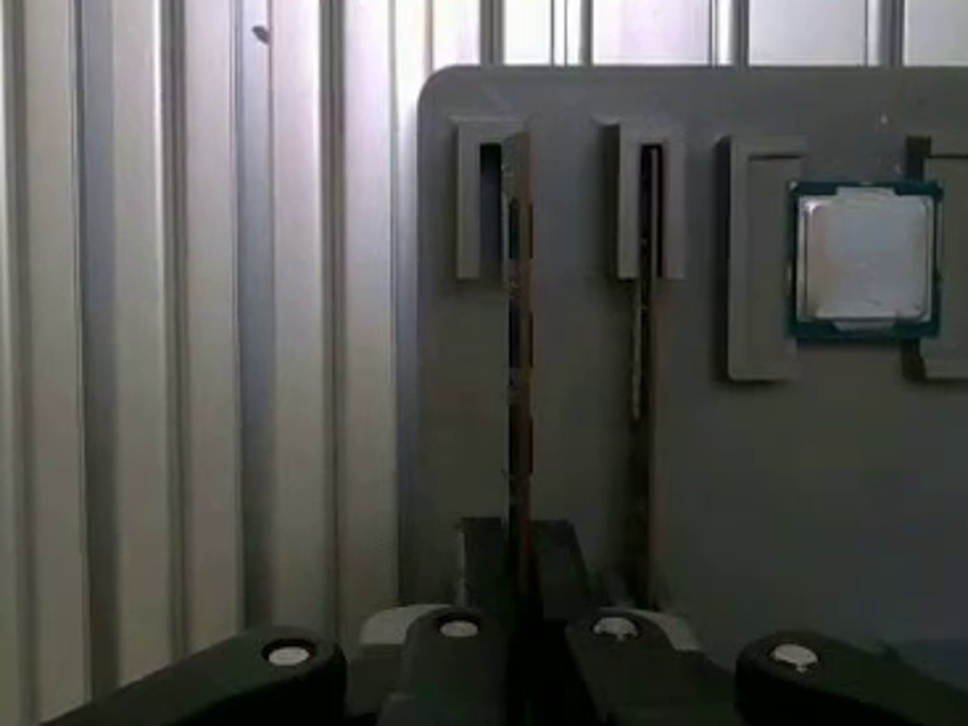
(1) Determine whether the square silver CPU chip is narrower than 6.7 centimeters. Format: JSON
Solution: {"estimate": true}
